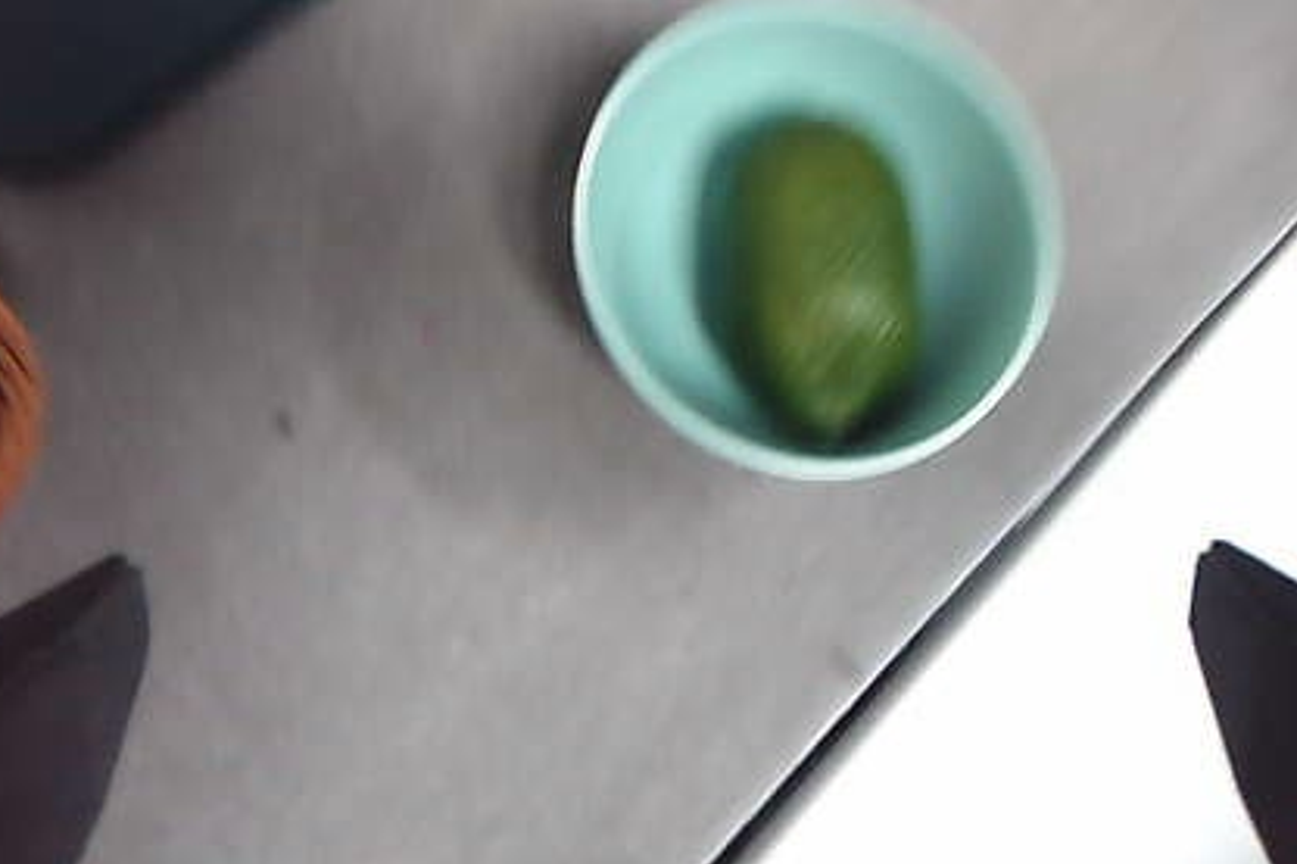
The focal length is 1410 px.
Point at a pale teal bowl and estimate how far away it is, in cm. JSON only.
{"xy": [771, 51], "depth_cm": 37.0}
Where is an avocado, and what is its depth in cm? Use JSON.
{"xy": [827, 316], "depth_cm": 34.0}
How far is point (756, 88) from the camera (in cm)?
37.8
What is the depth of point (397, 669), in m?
0.35
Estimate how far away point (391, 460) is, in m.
0.36
